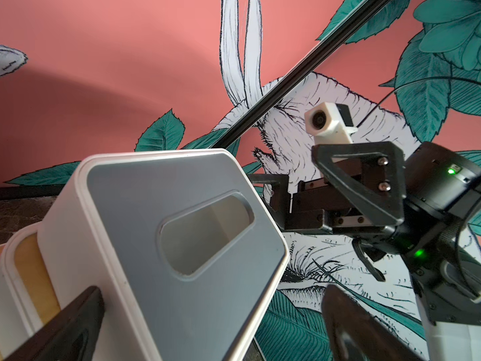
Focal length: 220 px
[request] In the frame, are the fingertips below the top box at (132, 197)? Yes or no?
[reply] yes
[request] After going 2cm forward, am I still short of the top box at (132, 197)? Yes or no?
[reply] yes
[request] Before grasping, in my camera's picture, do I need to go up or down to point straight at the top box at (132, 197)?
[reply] up
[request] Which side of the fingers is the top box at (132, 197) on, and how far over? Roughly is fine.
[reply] 4cm to the left
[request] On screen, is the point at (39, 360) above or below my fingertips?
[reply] below
